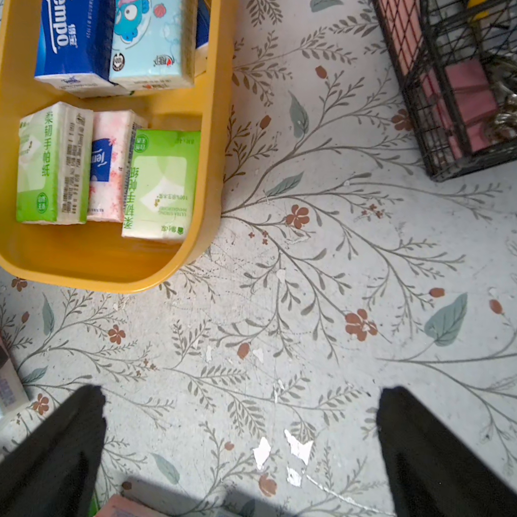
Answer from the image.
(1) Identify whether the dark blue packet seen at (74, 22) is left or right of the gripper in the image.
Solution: Left.
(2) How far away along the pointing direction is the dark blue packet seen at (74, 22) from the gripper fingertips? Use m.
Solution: 0.195 metres.
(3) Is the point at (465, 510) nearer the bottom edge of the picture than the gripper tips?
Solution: Yes.
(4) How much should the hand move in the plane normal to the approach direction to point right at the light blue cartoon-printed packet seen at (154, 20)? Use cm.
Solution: Left 5.9 centimetres, then up 9.0 centimetres.
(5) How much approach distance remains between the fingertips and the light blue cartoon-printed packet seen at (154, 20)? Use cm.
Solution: 17.9 centimetres.
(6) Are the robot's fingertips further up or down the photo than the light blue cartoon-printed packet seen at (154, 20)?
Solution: Down.
